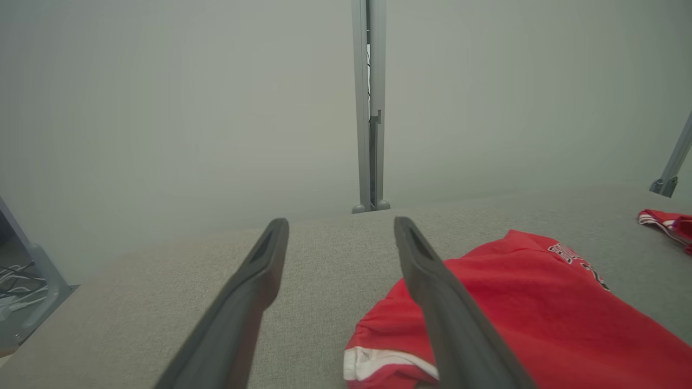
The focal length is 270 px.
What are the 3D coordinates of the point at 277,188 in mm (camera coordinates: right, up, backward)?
(-191, 49, -734)

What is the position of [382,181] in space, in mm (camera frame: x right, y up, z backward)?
(104, 74, -776)

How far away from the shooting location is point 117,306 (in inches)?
12.56

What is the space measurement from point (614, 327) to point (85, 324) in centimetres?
52.8

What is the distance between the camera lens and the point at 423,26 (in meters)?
0.602

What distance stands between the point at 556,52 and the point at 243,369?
91.5 cm

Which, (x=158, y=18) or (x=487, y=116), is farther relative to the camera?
(x=487, y=116)

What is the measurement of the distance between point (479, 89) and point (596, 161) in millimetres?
478

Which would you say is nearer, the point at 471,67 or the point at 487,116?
the point at 471,67

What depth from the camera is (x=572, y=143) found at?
0.767 metres

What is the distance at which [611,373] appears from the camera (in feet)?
0.551

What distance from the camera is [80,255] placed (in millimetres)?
760

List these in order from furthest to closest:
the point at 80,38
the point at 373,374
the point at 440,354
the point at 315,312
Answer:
the point at 80,38, the point at 315,312, the point at 373,374, the point at 440,354

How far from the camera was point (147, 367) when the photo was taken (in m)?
0.239

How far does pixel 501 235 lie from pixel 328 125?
0.469m

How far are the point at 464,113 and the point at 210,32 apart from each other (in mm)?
635

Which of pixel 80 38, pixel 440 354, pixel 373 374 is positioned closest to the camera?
pixel 440 354

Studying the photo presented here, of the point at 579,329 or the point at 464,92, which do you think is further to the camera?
the point at 464,92

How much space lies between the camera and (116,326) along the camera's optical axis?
0.945 ft

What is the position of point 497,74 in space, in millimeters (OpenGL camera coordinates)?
(381, 337, -663)

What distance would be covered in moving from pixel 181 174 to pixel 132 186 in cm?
14.0

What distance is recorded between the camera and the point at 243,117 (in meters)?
0.640

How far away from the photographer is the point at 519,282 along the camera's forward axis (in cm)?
22.5
